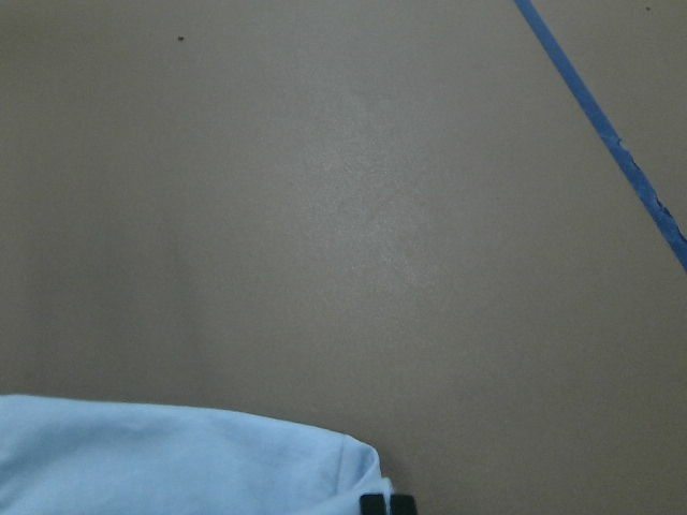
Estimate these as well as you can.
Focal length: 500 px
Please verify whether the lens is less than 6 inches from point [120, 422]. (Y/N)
N
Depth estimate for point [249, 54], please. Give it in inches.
Around 11.8 inches
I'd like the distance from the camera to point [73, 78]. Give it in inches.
Around 11.5 inches
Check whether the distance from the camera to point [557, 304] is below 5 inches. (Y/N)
N
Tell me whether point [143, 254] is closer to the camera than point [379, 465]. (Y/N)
N
